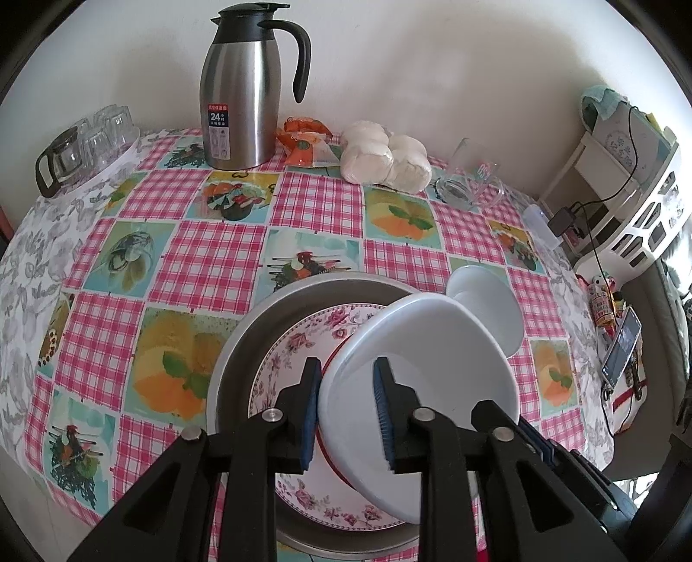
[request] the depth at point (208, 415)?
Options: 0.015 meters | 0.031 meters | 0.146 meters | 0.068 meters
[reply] 0.146 meters
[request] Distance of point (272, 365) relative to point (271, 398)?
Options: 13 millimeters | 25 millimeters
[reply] 25 millimeters
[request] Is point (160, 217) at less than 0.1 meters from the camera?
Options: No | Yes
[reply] No
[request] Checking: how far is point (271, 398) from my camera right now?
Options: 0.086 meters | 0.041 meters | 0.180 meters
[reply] 0.180 meters
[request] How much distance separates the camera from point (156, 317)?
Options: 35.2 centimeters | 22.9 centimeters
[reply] 22.9 centimeters
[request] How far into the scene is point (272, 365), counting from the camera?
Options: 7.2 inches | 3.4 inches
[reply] 7.2 inches
